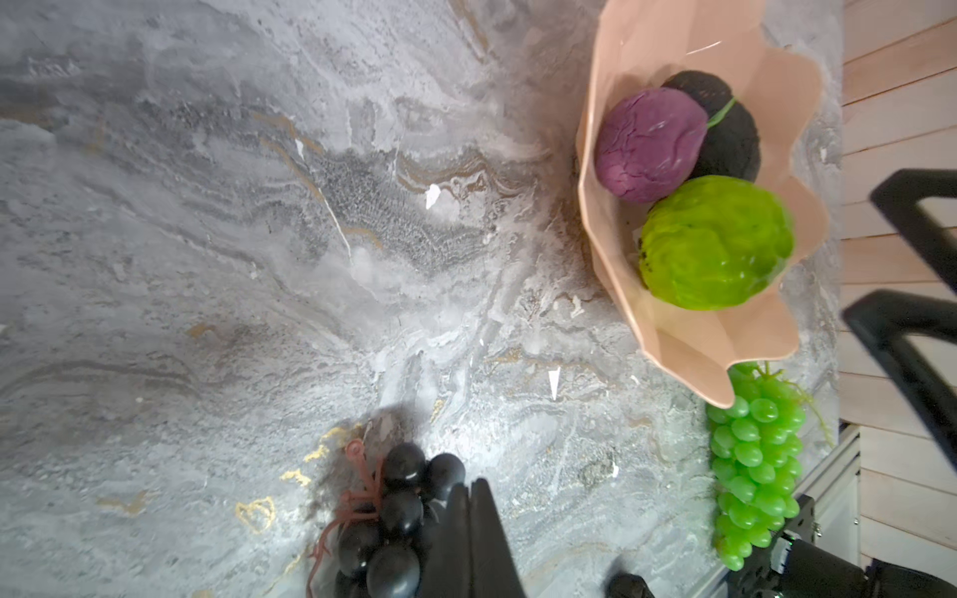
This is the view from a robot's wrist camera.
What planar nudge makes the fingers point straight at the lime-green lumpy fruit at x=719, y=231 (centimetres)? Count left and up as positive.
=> -13.5, 4.2
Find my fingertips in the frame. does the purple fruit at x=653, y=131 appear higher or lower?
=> higher
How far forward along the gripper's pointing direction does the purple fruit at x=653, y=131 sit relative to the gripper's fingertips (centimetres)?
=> 14.0
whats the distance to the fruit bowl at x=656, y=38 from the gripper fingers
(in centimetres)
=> 26.5
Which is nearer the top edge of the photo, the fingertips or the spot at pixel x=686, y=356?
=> the spot at pixel x=686, y=356
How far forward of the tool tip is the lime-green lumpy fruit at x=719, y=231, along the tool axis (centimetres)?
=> 11.3
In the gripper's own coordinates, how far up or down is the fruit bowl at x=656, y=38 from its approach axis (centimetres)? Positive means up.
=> 13.4
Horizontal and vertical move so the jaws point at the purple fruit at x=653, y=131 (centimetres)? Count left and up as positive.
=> -10.3, 8.6
